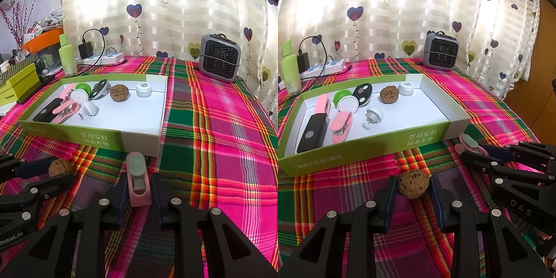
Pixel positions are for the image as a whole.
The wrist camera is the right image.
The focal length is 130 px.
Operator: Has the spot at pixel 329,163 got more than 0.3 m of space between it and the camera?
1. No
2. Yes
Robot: 1
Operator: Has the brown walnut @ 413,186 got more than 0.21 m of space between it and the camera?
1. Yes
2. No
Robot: 2
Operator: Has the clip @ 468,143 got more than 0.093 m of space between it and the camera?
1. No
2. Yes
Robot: 2
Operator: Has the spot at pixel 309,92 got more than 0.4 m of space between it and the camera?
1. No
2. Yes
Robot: 1
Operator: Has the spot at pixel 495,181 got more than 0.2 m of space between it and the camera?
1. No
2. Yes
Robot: 1
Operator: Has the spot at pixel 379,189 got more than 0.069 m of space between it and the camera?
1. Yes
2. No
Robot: 1
